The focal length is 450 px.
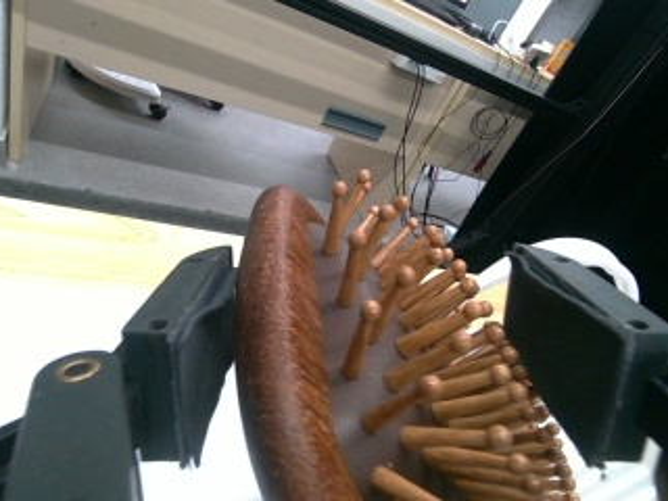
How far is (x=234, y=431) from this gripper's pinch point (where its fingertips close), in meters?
0.144

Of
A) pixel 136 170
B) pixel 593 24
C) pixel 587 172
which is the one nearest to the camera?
pixel 593 24

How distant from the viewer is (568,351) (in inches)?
3.21

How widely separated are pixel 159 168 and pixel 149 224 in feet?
4.018

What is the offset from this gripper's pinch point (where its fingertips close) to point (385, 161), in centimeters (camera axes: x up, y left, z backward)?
(33.2, -17.9, -155.0)

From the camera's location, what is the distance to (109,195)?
1.255m

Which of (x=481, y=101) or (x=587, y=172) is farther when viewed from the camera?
(x=481, y=101)

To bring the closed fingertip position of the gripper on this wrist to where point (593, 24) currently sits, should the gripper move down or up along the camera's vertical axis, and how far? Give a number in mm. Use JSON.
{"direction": "up", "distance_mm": 561}

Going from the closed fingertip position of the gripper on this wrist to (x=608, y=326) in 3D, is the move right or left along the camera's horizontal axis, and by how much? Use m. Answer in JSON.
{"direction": "right", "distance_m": 0.038}

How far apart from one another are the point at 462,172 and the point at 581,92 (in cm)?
52.1

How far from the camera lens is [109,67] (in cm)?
112.8

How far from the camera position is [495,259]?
1.461m

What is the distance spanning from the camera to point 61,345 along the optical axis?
214 mm

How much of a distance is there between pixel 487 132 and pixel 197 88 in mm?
972

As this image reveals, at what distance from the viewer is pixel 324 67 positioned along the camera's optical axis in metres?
1.271

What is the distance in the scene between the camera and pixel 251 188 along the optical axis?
1594mm

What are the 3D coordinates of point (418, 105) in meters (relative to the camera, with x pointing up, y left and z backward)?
(0.459, -0.266, -1.436)

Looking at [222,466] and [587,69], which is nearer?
[222,466]

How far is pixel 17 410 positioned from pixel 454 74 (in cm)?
104.4

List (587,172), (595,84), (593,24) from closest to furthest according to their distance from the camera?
(593,24) → (595,84) → (587,172)

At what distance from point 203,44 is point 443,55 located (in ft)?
1.977

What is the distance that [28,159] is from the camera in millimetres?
1220

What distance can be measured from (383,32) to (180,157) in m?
0.898

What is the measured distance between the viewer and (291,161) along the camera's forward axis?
6.150ft

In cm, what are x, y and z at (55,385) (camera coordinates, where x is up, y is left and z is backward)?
(-1.9, 3.9, -6.2)

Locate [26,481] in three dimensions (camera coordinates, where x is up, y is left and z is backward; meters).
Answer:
(-0.025, 0.034, -0.049)

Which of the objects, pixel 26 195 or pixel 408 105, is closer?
pixel 26 195
